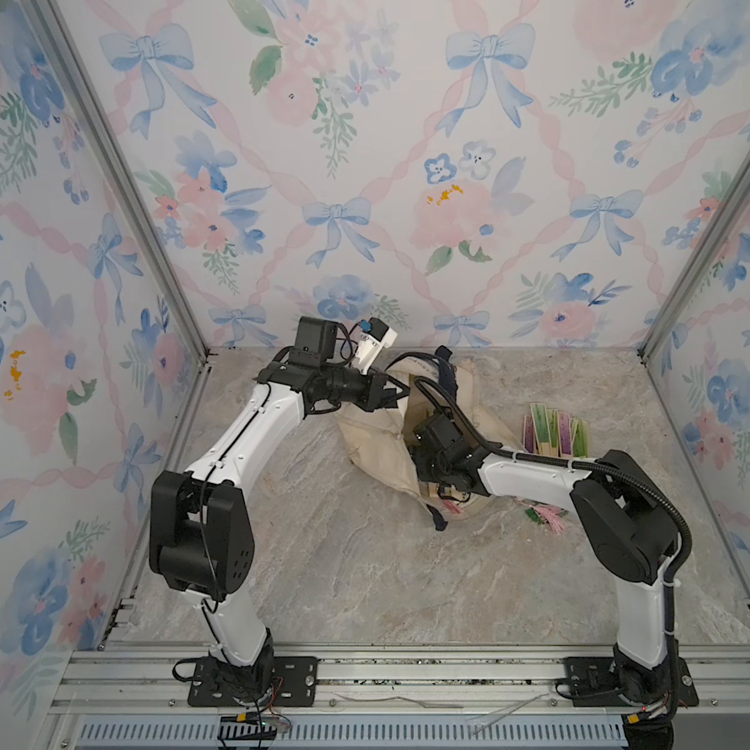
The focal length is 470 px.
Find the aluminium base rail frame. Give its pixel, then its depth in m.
(371, 697), 0.751 m
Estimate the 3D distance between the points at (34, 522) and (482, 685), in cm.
73.5
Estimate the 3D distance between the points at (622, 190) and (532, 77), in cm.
29.7
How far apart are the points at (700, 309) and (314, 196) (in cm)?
89.7
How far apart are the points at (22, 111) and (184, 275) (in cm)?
43.8
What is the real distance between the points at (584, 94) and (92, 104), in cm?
84.6
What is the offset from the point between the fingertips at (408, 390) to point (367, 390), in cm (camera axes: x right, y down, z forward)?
-6.7, 0.2, -8.3
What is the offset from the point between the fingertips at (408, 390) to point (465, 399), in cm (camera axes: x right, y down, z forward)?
11.2, 1.4, 7.5
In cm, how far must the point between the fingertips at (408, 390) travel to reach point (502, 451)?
21.4
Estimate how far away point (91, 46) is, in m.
0.754
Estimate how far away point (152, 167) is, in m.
0.904
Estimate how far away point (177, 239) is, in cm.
102.3
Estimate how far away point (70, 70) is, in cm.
74.8
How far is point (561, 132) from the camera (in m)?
0.865
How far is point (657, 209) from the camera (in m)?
0.970
